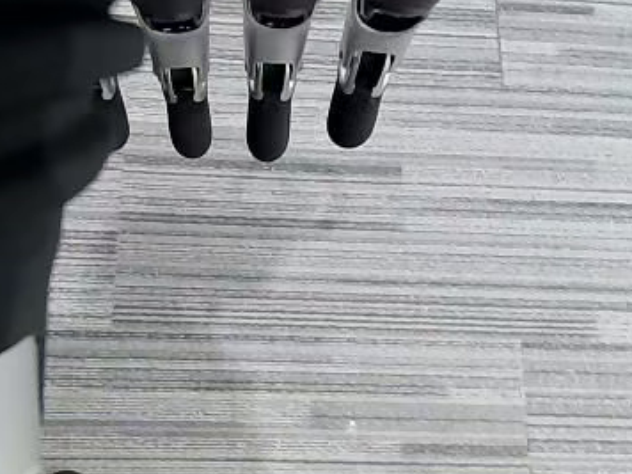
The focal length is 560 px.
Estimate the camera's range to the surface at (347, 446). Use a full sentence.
The range from the camera to the surface at (347, 446) is 0.584 m.

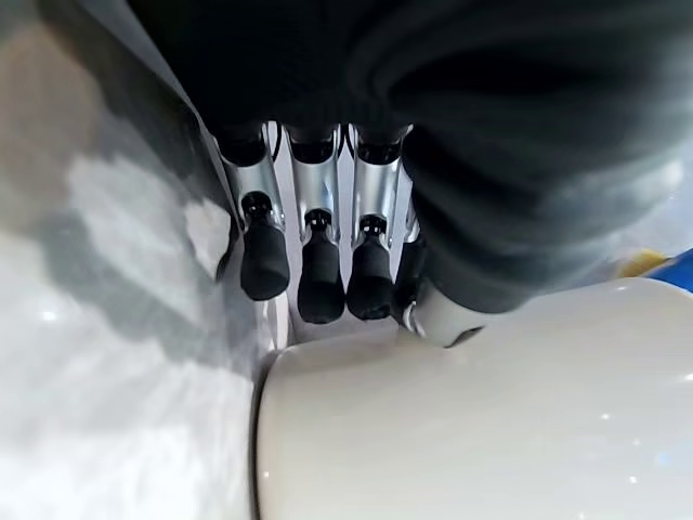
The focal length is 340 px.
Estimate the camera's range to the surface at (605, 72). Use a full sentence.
The range from the camera to the surface at (605, 72) is 0.042 m.

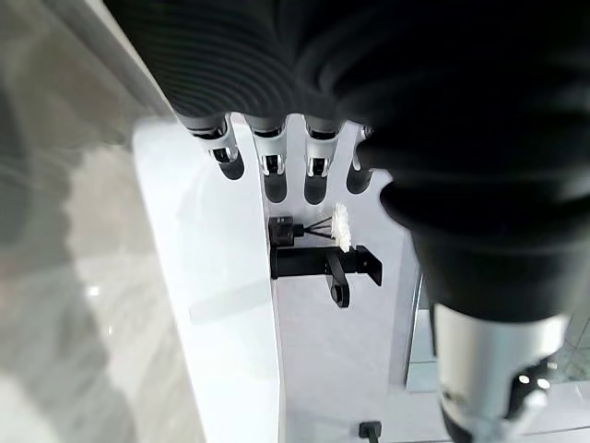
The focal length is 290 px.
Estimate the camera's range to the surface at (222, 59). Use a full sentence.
The range from the camera to the surface at (222, 59) is 0.056 m.

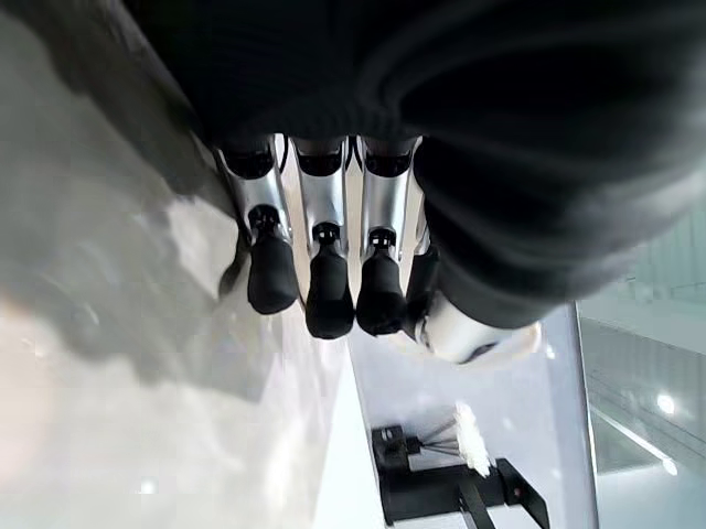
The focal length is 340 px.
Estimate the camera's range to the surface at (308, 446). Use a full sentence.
The range from the camera to the surface at (308, 446) is 0.189 m.

